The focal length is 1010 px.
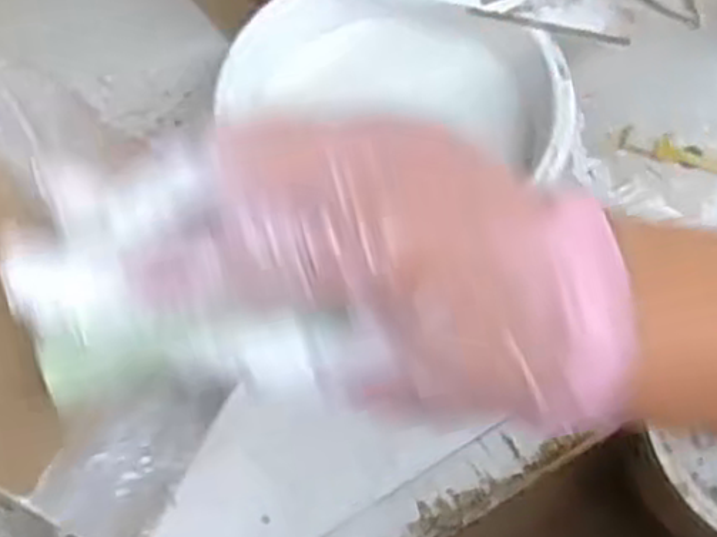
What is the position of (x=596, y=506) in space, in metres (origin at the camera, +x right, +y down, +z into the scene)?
(0.297, 0.296, 1.259)

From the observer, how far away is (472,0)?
64.3 cm

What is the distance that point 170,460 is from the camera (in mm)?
278

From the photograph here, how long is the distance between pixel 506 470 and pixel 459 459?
29 millimetres

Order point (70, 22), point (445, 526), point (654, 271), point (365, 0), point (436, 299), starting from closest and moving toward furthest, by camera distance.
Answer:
point (436, 299) → point (654, 271) → point (445, 526) → point (365, 0) → point (70, 22)

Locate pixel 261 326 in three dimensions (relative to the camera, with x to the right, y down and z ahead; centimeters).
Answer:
(-2.4, 1.5, 25.4)

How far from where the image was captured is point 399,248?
0.750 ft

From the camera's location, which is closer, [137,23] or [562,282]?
[562,282]

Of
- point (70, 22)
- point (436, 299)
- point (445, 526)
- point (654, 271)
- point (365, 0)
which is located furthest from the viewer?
point (70, 22)

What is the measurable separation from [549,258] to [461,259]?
25mm

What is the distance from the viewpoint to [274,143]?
238mm

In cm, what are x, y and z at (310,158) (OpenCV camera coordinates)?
(-1.1, -2.6, 23.6)

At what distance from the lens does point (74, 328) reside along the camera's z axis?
247mm

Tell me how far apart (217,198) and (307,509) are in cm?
41.5

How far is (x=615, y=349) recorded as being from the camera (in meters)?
0.252

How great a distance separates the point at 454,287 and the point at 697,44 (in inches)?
22.78

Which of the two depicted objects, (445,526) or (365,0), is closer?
(445,526)

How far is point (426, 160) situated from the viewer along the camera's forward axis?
0.243m

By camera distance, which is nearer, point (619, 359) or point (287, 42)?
point (619, 359)

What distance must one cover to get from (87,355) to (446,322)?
0.089 m

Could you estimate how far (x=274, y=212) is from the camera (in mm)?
231

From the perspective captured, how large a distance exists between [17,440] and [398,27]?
0.476 metres

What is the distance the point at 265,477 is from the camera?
615 mm
